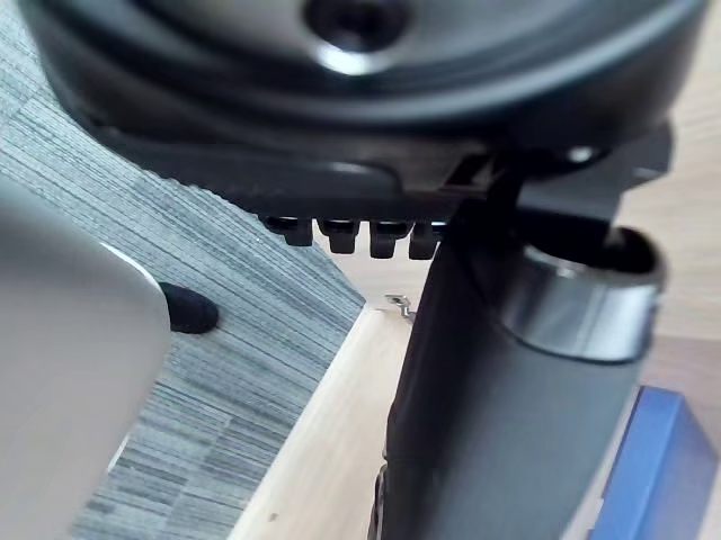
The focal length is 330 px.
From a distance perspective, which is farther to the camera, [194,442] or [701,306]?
[194,442]

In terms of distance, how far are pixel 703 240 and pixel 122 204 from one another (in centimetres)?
63.6

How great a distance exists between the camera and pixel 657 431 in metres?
0.339

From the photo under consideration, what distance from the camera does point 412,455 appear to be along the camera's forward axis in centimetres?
6.1

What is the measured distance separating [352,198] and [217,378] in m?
0.590

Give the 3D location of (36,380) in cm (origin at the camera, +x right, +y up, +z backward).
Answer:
(-15.3, -4.2, -14.9)

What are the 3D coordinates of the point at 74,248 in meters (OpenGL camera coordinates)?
(-0.150, 0.021, -0.167)

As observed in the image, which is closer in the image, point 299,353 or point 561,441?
point 561,441

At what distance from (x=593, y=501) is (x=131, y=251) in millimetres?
669

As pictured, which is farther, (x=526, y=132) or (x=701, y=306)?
(x=701, y=306)

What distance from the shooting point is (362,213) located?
0.251ft

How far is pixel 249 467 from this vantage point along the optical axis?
601 mm

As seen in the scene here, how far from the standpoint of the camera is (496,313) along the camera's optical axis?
0.150 feet

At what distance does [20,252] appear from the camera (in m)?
0.135

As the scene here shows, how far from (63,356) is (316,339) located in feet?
1.633

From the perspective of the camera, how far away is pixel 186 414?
1.788 ft

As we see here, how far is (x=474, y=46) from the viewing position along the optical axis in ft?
0.125

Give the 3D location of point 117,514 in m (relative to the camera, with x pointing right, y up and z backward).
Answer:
(-0.389, -0.344, -0.502)

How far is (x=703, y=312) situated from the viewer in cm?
21.2

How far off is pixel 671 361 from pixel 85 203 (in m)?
0.700

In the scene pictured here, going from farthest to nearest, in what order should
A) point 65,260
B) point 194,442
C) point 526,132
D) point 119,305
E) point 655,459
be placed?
point 194,442 → point 655,459 → point 119,305 → point 65,260 → point 526,132

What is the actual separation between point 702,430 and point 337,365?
521 mm

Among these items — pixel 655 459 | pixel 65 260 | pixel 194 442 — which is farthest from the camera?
pixel 194 442
